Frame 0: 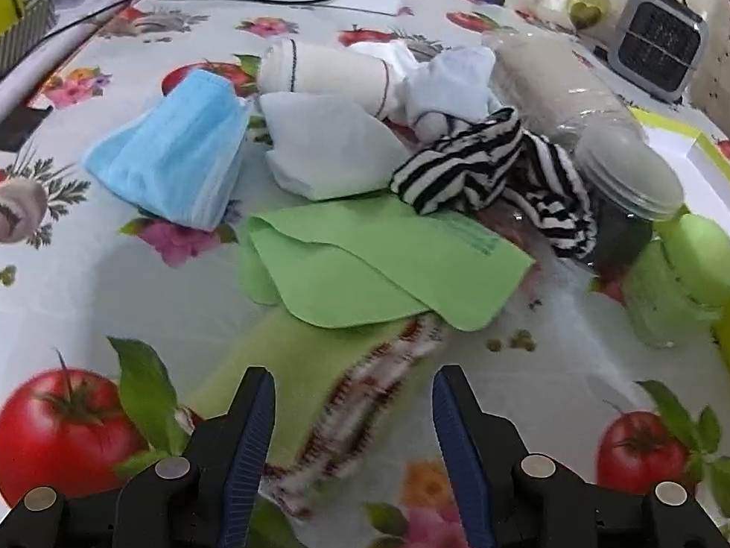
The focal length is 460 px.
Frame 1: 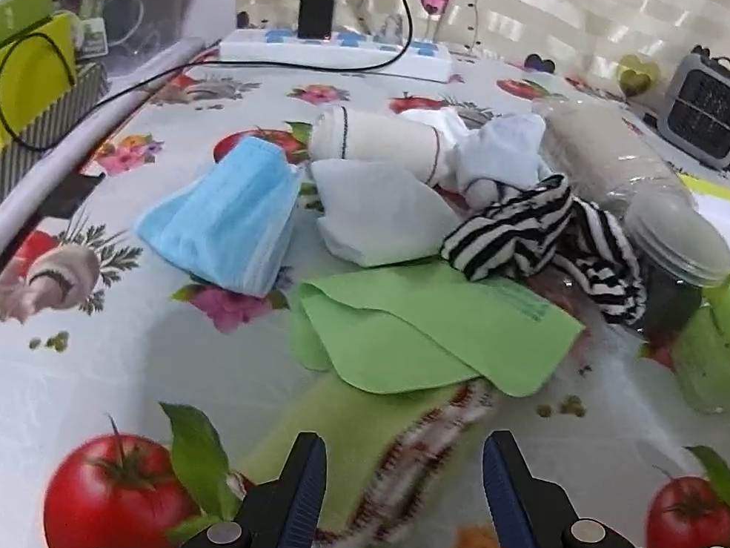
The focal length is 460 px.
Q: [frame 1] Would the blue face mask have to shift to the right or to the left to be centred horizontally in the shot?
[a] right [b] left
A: a
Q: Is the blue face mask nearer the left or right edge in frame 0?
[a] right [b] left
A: b
